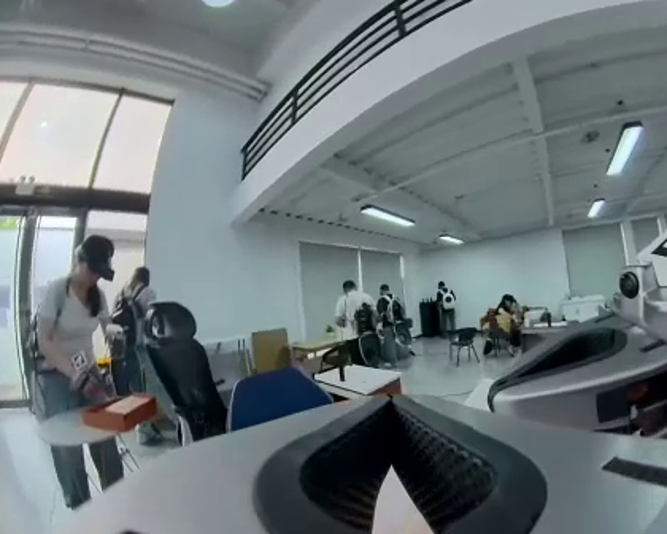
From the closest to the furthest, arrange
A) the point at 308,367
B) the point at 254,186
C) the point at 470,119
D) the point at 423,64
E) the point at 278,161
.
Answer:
the point at 423,64 < the point at 470,119 < the point at 278,161 < the point at 254,186 < the point at 308,367

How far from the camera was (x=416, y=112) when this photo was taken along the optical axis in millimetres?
1741

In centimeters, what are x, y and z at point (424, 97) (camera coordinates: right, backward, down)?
(54.0, -130.1, -111.5)

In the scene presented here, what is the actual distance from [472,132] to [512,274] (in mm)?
3881

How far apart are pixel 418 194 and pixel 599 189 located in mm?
3287

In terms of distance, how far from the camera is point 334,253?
4838 mm

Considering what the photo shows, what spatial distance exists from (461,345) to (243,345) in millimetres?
3359

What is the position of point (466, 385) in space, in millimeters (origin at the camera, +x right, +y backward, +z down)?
(1768, -2725, 1649)

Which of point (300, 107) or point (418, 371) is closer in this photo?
point (300, 107)

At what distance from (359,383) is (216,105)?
4.549m

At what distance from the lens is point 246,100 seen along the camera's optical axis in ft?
12.650

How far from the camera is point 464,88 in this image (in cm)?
138.6

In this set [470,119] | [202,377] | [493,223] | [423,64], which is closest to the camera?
[202,377]

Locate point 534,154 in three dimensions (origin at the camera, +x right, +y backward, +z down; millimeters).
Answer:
(2203, -1988, -1340)

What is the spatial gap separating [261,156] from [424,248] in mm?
4264

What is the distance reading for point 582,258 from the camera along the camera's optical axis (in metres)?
3.533

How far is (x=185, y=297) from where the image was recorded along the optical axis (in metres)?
3.065

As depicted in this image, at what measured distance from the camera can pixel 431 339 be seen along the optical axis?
5.242 metres

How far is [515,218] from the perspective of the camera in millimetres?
3951

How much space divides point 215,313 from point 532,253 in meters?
6.073

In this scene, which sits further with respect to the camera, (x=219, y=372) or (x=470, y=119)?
(x=219, y=372)

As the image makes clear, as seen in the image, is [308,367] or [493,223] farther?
[493,223]

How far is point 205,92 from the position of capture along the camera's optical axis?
3418 mm
